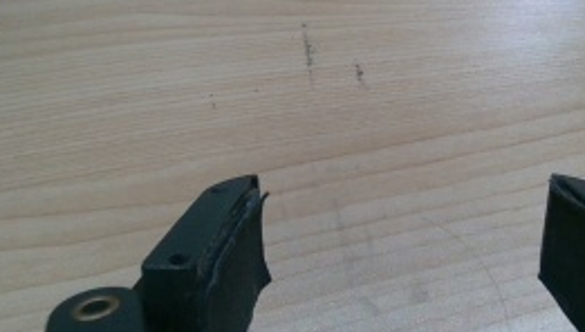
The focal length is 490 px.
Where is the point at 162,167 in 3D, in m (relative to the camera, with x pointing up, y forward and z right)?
(-0.001, 0.195, -0.049)

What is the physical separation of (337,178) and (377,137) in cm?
2.5

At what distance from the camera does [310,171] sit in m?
0.186

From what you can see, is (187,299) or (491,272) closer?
(187,299)

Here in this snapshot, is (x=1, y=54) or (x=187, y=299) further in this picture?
(x=1, y=54)

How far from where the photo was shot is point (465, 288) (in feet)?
0.497

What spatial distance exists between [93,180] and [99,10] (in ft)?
0.344

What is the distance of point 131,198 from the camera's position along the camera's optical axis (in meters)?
0.188

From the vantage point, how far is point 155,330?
7.4cm

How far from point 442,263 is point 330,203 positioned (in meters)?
0.045

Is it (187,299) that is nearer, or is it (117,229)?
(187,299)

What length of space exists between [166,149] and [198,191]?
0.026 metres

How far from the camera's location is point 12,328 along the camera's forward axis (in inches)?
6.44

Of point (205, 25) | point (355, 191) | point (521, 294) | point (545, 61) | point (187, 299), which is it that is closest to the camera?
point (187, 299)

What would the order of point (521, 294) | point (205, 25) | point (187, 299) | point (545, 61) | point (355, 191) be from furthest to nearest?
point (205, 25) > point (545, 61) > point (355, 191) > point (521, 294) > point (187, 299)

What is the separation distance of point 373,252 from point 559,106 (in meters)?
0.103

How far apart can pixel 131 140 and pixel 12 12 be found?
0.114 meters

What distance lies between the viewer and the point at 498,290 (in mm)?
150

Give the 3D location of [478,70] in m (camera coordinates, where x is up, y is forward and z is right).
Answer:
(0.042, 0.207, 0.082)

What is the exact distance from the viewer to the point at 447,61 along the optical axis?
8.35 inches

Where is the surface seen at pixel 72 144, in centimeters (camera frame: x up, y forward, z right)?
(0.8, 20.7, -8.7)

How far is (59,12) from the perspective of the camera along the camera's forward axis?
0.846 ft

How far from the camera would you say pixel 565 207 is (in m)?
0.088
